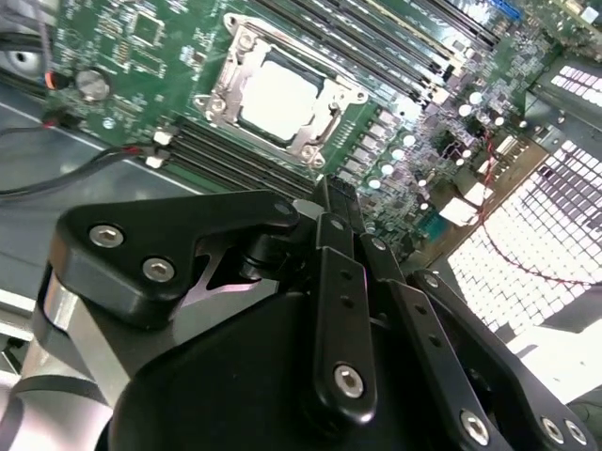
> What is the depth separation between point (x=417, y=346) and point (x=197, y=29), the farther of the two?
around 14.5 cm
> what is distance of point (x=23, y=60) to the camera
around 25.2 cm
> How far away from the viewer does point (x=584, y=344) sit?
around 16.3 cm
